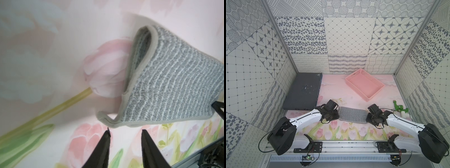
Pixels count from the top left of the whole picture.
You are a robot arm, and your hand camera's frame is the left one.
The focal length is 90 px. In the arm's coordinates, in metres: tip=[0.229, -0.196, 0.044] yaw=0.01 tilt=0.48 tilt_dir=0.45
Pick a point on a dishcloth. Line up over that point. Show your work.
Dishcloth: at (174, 87)
Where the gripper would land: (118, 121)
Offset right in the image ≈ 0.077 m
Offset up in the image ≈ 0.033 m
Image right, in the arm's axes = (cos(yaw), sin(yaw)) = (cos(0.01), sin(0.01)) = (1.000, 0.010)
Image up, in the arm's axes = (-sin(yaw), cos(yaw)) = (-0.010, 1.000)
Move = offset right × image right + offset up × image up = 0.077 × (1.000, 0.010) + 0.033 × (-0.010, 1.000) = (0.077, 0.034) m
New position = tip + move = (0.229, -0.196) + (0.077, 0.034) = (0.306, -0.162) m
Length of the move = √(0.077² + 0.034²) = 0.084 m
Lined up before moving (within 0.02 m)? 0.084 ≥ 0.02, so no
